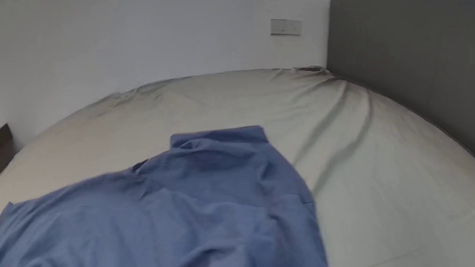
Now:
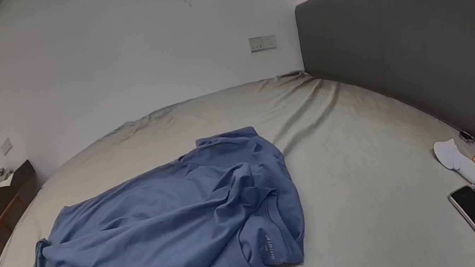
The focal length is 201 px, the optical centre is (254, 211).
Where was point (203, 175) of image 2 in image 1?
[164, 212]
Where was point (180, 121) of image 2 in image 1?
[167, 101]
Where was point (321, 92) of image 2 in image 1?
[351, 96]
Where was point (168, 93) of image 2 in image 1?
[165, 66]
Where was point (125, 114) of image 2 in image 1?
[113, 84]
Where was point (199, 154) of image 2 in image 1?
[166, 164]
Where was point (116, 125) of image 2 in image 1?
[101, 96]
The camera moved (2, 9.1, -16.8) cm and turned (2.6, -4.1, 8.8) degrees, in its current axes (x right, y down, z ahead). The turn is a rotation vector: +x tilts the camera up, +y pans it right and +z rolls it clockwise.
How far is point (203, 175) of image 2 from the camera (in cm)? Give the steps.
In image 1: (164, 212)
Lens distortion: too large to triangulate
Depth ≈ 37.1 cm
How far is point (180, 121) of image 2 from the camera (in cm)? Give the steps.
In image 1: (167, 101)
Lens distortion: too large to triangulate
Depth ≈ 75.8 cm
